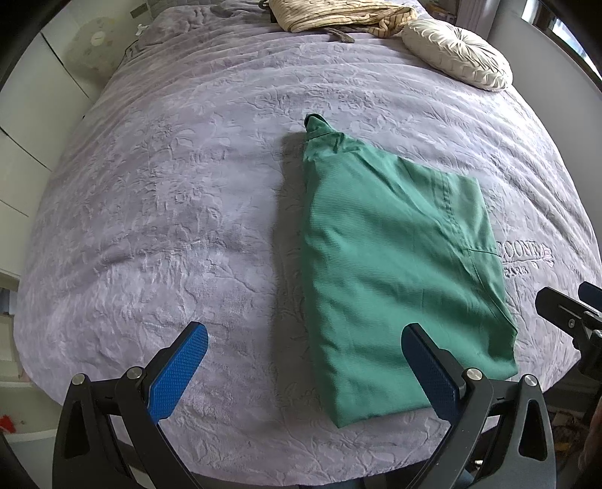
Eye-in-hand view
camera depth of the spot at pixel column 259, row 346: 26.5 centimeters
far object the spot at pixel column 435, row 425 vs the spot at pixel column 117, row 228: the spot at pixel column 117, row 228
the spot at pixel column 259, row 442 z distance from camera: 22.6 centimeters
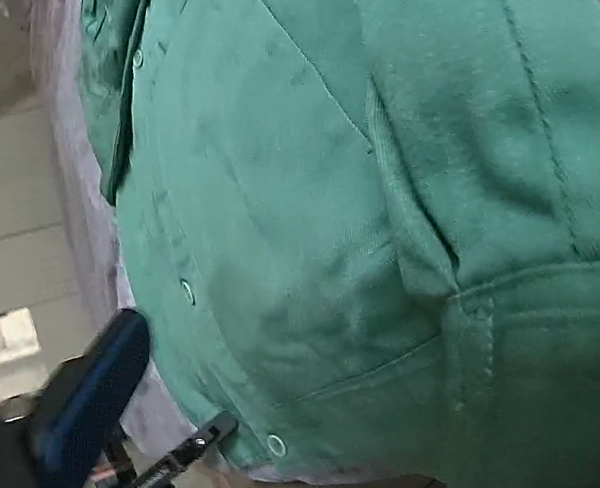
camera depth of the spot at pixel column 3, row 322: 182.7 centimeters
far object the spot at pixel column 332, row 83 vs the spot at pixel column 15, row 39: the spot at pixel column 15, row 39
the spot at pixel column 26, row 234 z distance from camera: 200.6 centimeters
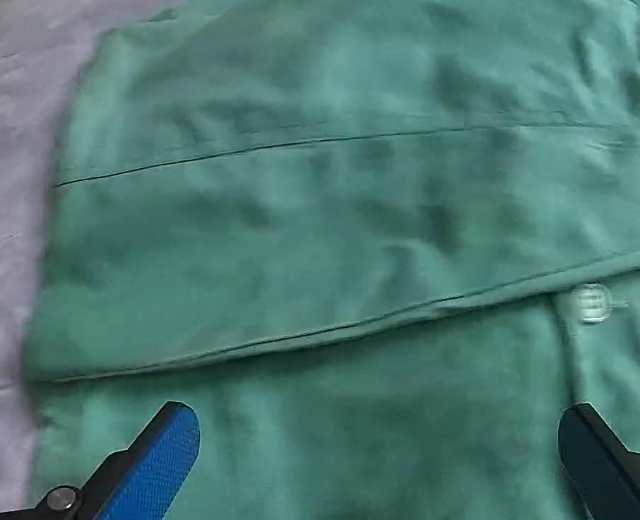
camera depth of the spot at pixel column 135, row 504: 7.5 centimeters
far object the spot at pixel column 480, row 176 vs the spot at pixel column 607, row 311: the spot at pixel column 480, row 176
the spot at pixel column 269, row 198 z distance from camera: 17.4 centimeters
